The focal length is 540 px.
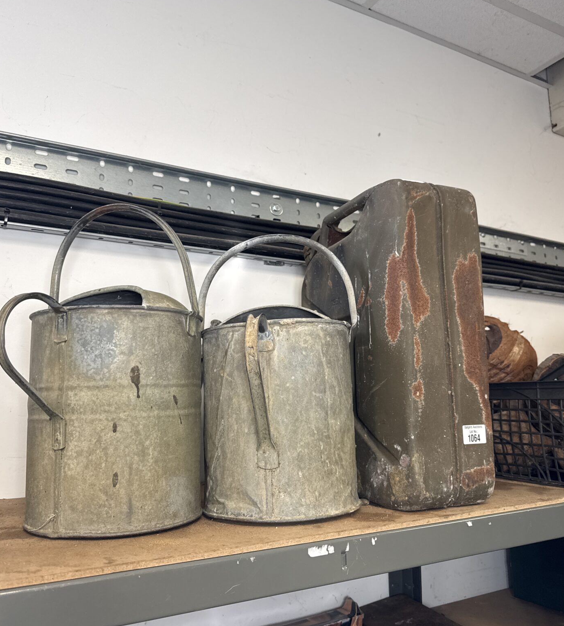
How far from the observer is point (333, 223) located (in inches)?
50.7

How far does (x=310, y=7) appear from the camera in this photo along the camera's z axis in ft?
5.28

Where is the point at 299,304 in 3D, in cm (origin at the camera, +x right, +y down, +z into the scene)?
(5, -2, 142)

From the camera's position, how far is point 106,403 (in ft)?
2.69

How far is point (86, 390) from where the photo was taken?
0.82 m

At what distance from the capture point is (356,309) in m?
1.02

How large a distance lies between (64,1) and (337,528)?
4.20 ft

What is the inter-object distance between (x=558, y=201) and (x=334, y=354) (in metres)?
1.61

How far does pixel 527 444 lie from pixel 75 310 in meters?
1.04

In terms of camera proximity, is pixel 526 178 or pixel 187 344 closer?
pixel 187 344

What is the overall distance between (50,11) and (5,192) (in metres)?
0.47

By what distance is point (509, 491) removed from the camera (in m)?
1.13

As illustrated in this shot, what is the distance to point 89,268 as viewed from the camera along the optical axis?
1190 mm

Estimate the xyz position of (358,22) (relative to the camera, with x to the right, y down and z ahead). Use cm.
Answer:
(24, -92, 170)

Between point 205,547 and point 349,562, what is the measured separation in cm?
22

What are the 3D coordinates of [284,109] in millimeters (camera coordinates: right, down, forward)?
(7, -575, 1511)

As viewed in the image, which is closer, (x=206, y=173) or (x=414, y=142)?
(x=206, y=173)

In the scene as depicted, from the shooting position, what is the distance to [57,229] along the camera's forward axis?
45.1 inches

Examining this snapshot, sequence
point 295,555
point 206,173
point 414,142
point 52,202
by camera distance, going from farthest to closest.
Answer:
1. point 414,142
2. point 206,173
3. point 52,202
4. point 295,555

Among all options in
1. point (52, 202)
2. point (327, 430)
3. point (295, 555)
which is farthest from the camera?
point (52, 202)

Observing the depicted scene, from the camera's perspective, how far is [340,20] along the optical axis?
5.45ft

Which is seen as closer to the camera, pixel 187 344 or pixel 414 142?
pixel 187 344

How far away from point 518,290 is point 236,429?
135 cm
